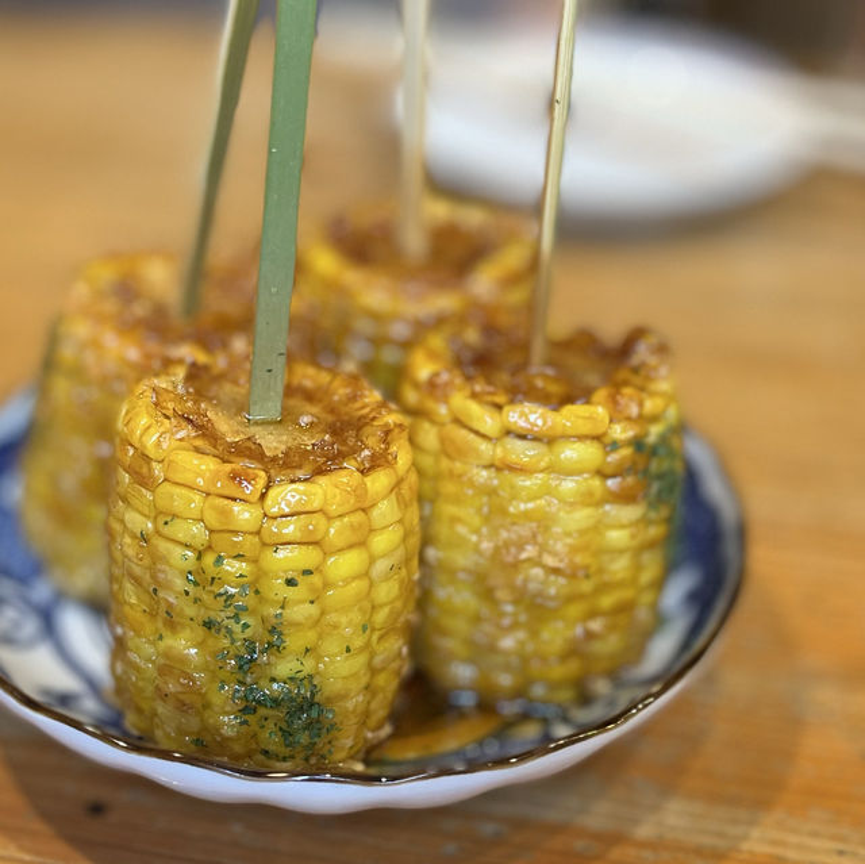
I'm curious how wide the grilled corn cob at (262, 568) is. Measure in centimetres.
5.1
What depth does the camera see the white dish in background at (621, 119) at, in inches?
21.8
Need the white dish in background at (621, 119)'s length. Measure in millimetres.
119
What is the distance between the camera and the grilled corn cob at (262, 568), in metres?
0.286
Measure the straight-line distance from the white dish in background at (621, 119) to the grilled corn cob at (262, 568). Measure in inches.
12.1
